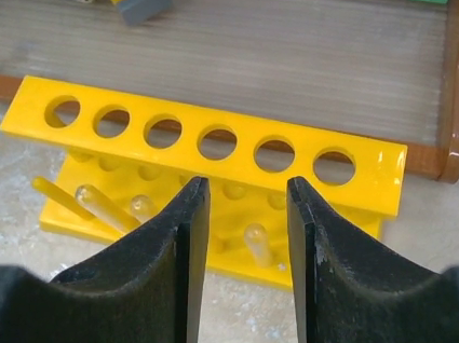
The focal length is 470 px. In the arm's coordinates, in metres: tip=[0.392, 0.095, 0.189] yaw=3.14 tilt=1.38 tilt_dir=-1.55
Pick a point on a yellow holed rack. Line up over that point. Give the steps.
Yellow holed rack: at (248, 243)
Spot straight below the gripper: (283, 284)
Offset right in the picture ≈ -0.012 m
Offset up in the picture ≈ 0.006 m
Picture right, in the arm's axes = (cos(yaw), sin(yaw)) = (cos(3.14), sin(3.14)) = (-1.000, 0.002)
Picture up, in the arm's axes = (-sin(yaw), cos(yaw)) = (-0.002, -1.000)
Move = offset right × picture right + offset up × picture up = -0.012 × (-1.000, 0.002) + 0.006 × (-0.002, -1.000) = (0.012, -0.006) m
Target = tip + move = (0.392, 0.095) + (0.012, -0.006) = (0.404, 0.089) m
Distance to move = √(0.012² + (-0.006)²) = 0.013 m
Lined up before moving (within 0.02 m)? 0.013 < 0.02, so yes
